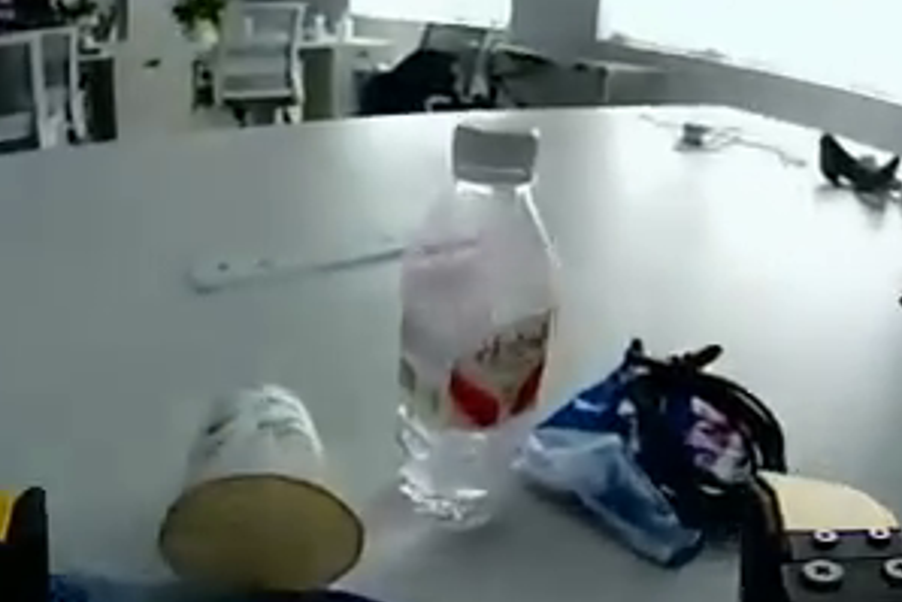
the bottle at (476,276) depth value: 23 centimetres.
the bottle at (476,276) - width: 6 centimetres.
